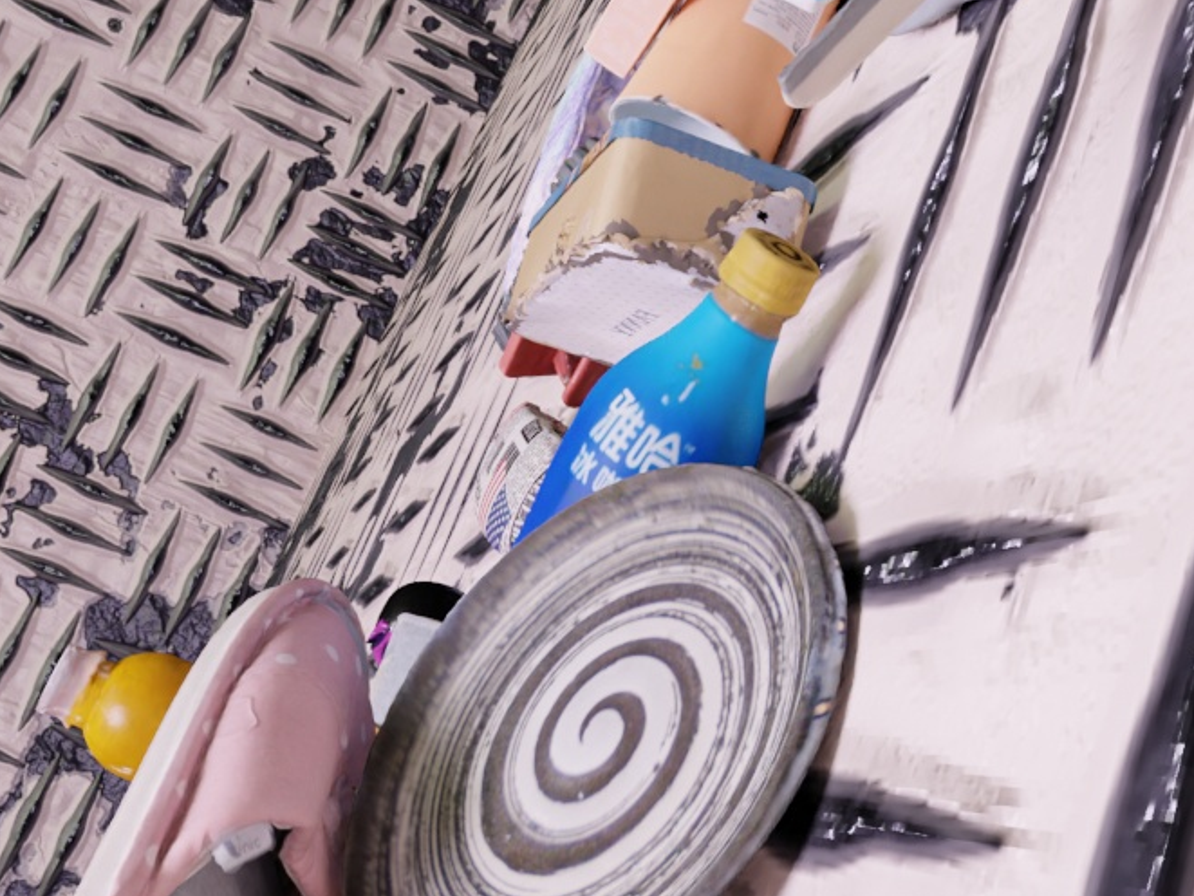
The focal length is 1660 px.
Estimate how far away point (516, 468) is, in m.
0.806
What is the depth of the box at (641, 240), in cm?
69.1
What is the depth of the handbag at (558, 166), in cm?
98.5
